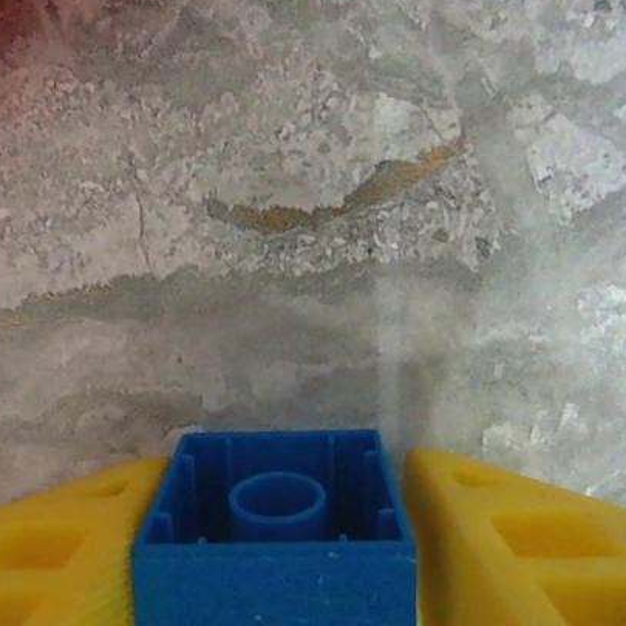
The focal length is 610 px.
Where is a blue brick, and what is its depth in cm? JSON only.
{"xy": [274, 529], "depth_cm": 7.4}
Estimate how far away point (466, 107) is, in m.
0.090
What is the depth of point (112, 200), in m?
0.093
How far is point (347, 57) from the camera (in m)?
0.089
